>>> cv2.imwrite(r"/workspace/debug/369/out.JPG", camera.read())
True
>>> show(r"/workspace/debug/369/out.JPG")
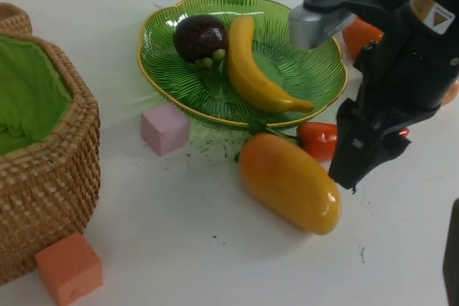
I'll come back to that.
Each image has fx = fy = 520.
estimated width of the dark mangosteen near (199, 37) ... 61 millimeters.
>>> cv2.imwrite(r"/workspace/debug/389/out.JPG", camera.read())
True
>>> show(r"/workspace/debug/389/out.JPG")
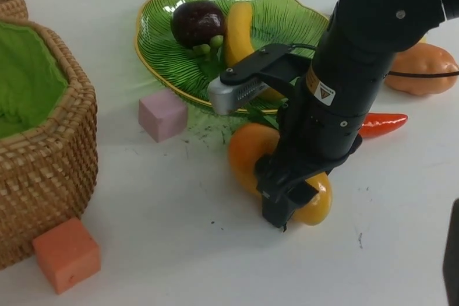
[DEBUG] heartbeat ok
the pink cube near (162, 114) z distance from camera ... 502 millimeters.
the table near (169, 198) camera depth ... 483 millimeters.
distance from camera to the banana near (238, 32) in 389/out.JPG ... 604 millimeters.
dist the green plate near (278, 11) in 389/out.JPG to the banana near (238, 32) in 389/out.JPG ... 95 millimeters.
